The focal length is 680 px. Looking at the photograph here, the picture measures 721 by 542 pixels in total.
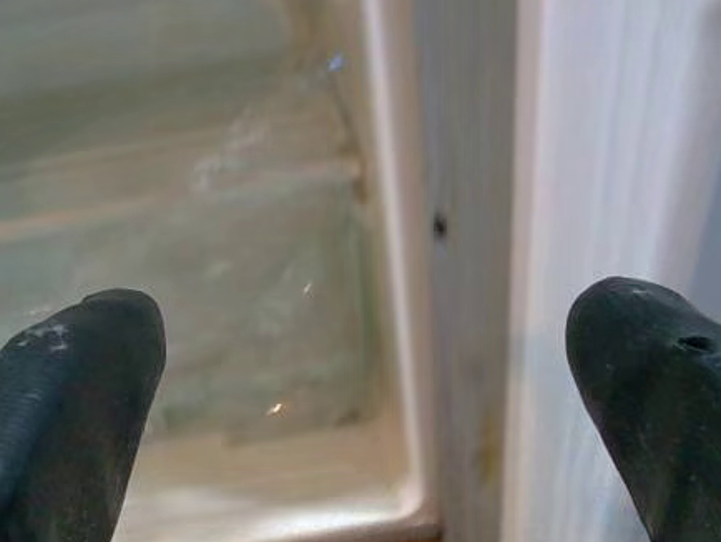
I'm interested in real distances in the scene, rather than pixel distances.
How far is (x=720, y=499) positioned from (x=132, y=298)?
0.07 meters

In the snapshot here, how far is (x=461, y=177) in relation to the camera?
25.8 centimetres

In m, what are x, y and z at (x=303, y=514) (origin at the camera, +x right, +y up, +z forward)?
(-0.040, -0.169, 0.467)

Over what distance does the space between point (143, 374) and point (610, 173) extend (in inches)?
5.38

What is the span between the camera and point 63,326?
7.6cm

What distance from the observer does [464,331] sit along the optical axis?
0.30m

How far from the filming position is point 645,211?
0.18m

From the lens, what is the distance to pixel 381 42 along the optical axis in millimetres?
249

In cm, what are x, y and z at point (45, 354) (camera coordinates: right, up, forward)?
(-3.3, -0.9, 7.0)

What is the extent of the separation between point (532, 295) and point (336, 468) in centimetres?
29.4

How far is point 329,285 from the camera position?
0.45 m

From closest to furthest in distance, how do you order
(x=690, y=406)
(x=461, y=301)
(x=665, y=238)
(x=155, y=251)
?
(x=690, y=406) → (x=665, y=238) → (x=461, y=301) → (x=155, y=251)

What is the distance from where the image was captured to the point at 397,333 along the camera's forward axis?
347 millimetres

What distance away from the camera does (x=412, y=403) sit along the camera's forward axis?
0.38 metres

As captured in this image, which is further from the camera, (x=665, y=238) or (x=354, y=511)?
(x=354, y=511)

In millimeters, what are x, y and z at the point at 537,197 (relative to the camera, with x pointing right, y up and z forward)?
(57, 24, 221)

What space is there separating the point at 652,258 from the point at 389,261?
0.471 ft

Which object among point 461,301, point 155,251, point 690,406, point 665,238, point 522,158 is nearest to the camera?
point 690,406

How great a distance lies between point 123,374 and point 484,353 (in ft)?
0.78

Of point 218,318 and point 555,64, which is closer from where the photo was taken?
point 555,64

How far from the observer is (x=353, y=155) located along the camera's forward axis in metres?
0.40

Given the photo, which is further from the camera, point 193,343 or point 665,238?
point 193,343

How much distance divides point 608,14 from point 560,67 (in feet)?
0.09
